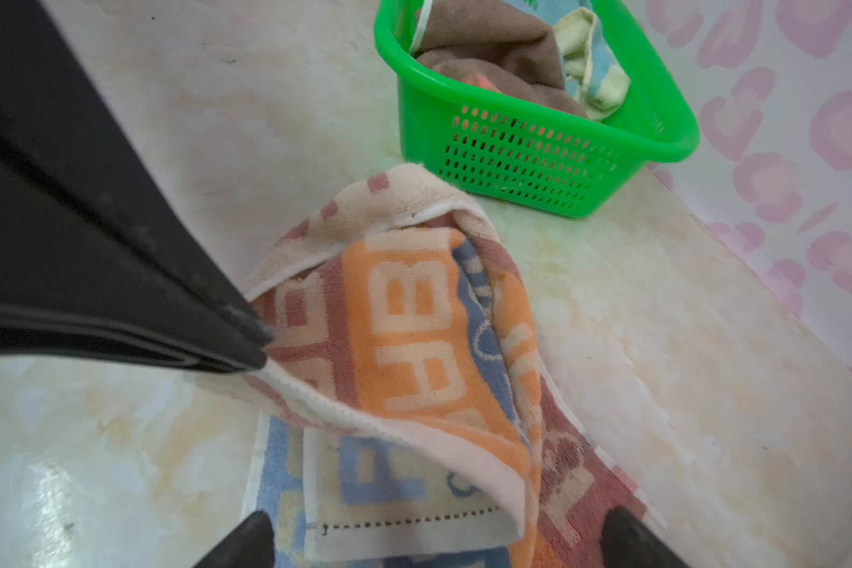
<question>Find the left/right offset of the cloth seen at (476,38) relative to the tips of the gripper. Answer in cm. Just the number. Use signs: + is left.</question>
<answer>-3.6</answer>
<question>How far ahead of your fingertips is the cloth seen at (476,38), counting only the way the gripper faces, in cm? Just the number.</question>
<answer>29.0</answer>
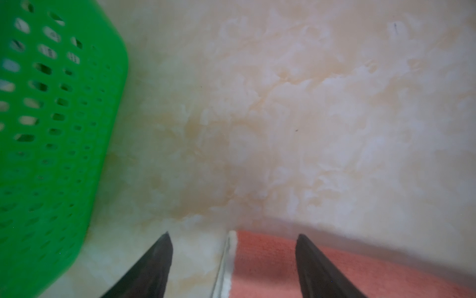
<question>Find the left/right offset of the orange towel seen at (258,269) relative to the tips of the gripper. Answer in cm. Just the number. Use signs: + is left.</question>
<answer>-1.9</answer>
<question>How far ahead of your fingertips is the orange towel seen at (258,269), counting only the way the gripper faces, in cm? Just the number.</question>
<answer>0.7</answer>
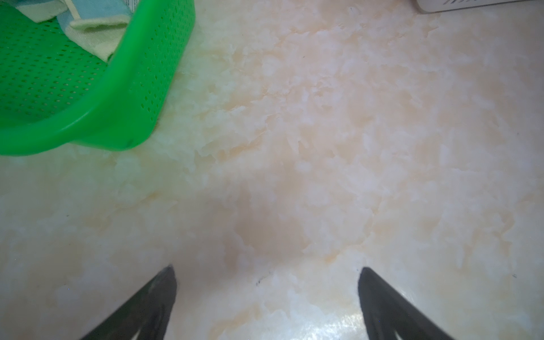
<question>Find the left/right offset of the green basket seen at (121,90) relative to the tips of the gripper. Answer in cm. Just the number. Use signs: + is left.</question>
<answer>8.4</answer>
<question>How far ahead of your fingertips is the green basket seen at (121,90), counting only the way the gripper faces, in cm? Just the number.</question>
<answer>6.2</answer>
